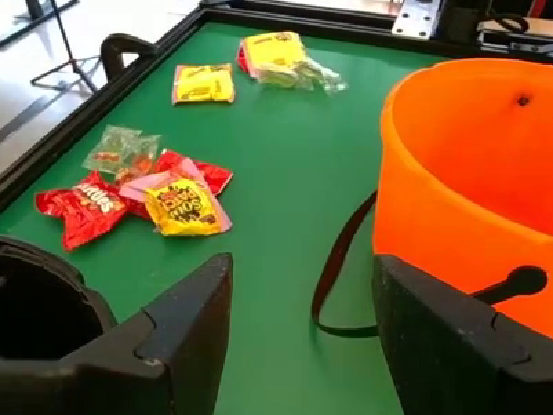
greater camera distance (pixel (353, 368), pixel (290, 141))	Pixel (290, 141)
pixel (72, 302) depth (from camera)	7.5 inches
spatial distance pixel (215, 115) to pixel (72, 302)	13.5 inches
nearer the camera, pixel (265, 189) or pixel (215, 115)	Pixel (265, 189)
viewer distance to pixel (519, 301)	9.6 inches
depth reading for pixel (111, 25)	104.5 inches
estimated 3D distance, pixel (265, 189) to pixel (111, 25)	105.9 inches
